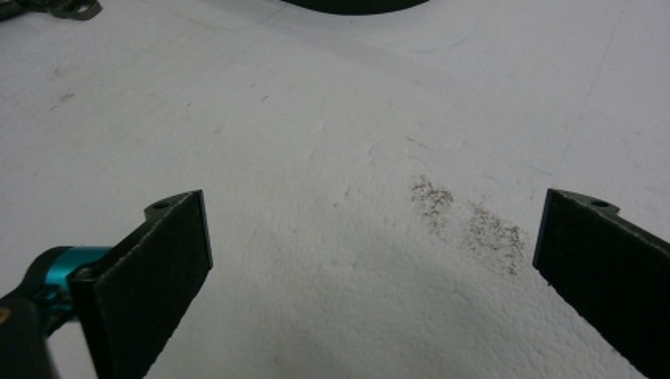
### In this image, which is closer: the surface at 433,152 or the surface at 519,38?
The surface at 433,152

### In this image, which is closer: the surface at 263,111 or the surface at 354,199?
The surface at 354,199

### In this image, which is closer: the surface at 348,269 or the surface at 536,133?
The surface at 348,269

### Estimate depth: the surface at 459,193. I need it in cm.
Roughly 14.7 cm

